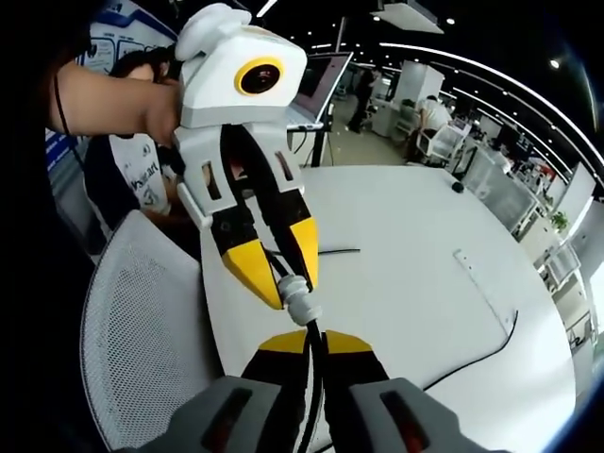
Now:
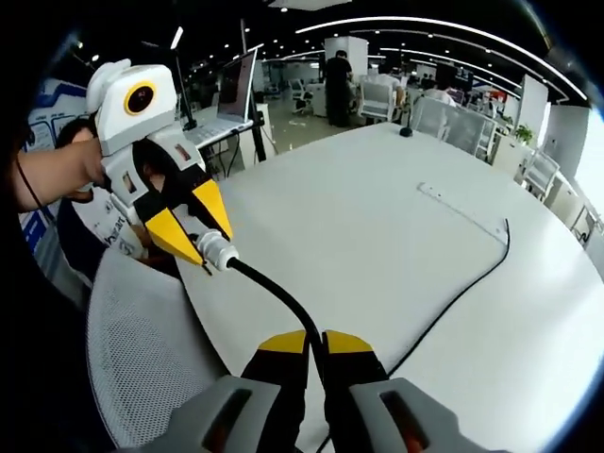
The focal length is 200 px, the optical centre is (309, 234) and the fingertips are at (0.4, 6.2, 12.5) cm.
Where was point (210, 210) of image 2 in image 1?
[304, 254]
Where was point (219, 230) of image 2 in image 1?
[305, 279]
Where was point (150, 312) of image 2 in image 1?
[161, 294]
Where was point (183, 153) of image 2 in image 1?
[284, 167]
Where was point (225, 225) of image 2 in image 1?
[313, 273]
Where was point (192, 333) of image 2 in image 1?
[196, 327]
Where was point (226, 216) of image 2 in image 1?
[316, 263]
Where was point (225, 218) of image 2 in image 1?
[315, 265]
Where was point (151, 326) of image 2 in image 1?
[158, 309]
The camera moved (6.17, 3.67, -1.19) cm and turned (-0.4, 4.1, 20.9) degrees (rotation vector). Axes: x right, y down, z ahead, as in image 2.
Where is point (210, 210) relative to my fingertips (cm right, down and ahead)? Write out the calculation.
In image 1: (304, 254)
Lens distortion: too large to triangulate
Estimated depth ≈ 13.6 cm
Right of the camera ≈ -7.3 cm
Down from the camera ≈ -1.8 cm
Offset = (right, down, depth) − fingertips = (-7.3, -1.8, 13.6) − (0.4, 6.2, 12.5) = (-7.7, -8.0, 1.1) cm
Between the fingers? no
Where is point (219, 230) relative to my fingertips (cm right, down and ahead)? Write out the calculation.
In image 1: (305, 279)
Lens distortion: small
With the camera's turn undone = (305, 279) rotated by (0.4, -4.1, -20.9) degrees = (307, 279)
Parallax in x = 307 − 219 = 88 px
Pixels from centre = 307 − 309 = -2 px
Depth = (focal length × move right − pixels from centre × move ahead) ÷ parallax = (200 × 6.17 − (-2) × (-1.19)) ÷ 88 = (1234 − 2.38) ÷ 88 = 1231.62 ÷ 88 = 14.0 cm
Right of the camera ≈ -6.8 cm
Down from the camera ≈ -0.3 cm
Offset = (right, down, depth) − fingertips = (-6.8, -0.3, 14.0) − (0.4, 6.2, 12.5) = (-7.2, -6.5, 1.5) cm
Between the fingers? no
